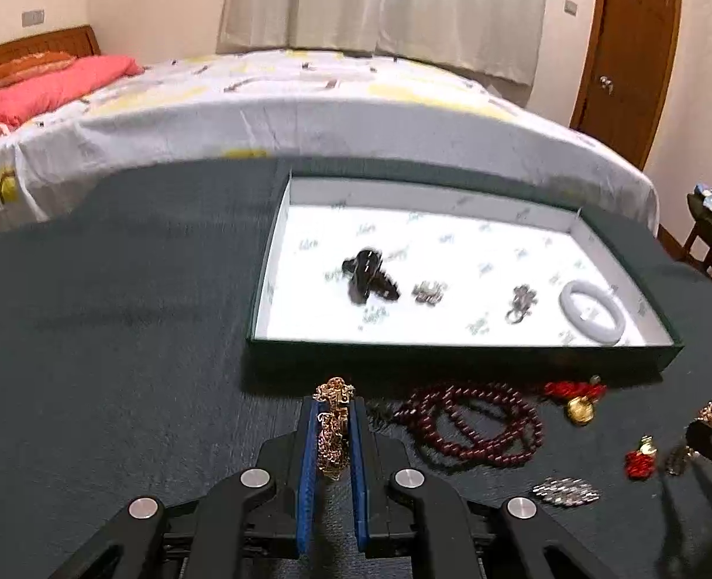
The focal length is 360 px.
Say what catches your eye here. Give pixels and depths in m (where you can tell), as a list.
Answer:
- dark red bead necklace (474,424)
- bed (274,112): 0.498 m
- gold chain bracelet (332,440)
- black hair clip (368,276): 0.242 m
- small red charm (640,459)
- green tray (450,345): 0.174 m

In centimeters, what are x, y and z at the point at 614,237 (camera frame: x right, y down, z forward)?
(37.9, -8.4, 42.8)

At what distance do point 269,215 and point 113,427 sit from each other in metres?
0.230

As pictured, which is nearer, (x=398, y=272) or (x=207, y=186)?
(x=398, y=272)

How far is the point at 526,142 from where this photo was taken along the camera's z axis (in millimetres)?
525

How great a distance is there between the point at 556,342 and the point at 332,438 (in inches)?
7.86

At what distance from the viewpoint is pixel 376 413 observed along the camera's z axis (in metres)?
0.179

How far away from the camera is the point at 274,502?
6.7 centimetres

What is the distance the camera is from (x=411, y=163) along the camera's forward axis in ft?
1.703

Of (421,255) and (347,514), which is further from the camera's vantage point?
(421,255)

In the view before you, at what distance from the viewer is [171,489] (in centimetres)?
13.4

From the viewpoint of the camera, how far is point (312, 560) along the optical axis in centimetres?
12.0

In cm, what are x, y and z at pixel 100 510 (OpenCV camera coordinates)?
(-12.2, 10.4, 11.5)

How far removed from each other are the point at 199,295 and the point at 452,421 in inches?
7.17

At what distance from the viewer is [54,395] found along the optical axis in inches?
6.11

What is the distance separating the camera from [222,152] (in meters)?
0.508

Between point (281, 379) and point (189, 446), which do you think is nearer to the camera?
point (189, 446)

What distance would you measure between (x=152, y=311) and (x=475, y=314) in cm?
22.6
